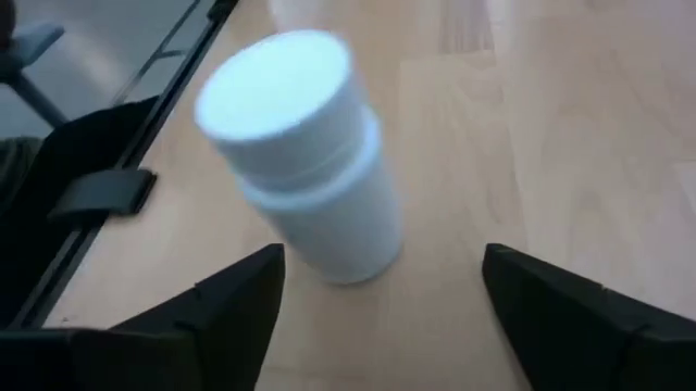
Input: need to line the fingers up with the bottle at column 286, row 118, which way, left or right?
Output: The lateral correction needed for the bottle at column 286, row 118 is to the left.
